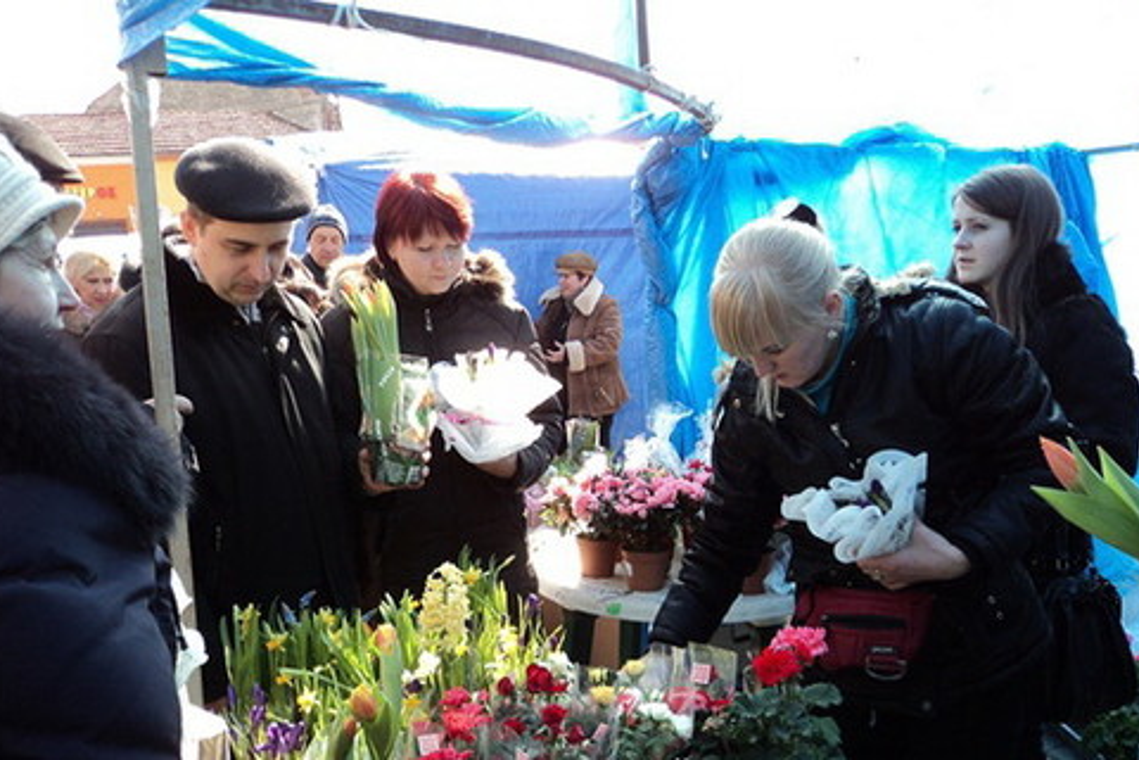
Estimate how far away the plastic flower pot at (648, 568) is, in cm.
273.0
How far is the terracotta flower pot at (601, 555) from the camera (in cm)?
282.6
